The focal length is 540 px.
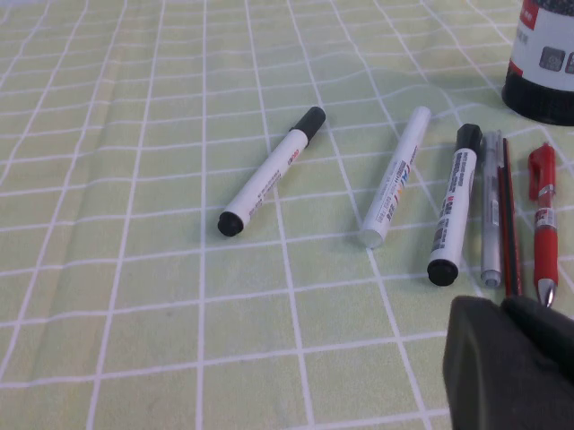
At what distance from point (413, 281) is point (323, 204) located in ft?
0.272

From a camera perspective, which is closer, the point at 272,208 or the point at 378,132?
the point at 272,208

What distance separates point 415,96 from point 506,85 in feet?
0.223

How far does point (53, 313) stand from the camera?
0.295m

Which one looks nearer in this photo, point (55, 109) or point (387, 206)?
point (387, 206)

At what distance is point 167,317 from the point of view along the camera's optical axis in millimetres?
287

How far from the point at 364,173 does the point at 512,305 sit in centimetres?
26.8

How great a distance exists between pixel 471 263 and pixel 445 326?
0.049 metres

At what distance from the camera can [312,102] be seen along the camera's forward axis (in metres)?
0.451

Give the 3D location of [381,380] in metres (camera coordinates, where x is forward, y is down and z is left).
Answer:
(0.250, 0.072, -0.046)

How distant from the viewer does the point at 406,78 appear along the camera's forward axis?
471 mm

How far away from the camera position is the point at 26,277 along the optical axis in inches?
12.50

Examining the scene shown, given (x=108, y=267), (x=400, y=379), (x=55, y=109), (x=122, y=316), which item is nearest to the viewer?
(x=400, y=379)

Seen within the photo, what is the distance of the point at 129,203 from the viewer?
363 mm

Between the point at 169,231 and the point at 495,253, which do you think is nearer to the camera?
the point at 495,253

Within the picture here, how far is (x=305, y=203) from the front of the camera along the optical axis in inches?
13.79

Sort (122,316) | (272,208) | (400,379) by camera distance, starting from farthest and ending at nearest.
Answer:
(272,208) > (122,316) > (400,379)

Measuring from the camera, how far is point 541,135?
1.274 feet

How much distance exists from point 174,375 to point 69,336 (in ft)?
0.210

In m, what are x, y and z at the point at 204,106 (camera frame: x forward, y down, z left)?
(0.458, -0.098, 0.064)

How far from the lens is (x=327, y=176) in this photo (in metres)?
0.372

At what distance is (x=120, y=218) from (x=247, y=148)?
108 mm

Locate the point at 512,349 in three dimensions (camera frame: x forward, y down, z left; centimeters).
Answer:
(8.8, 2.0, -3.7)
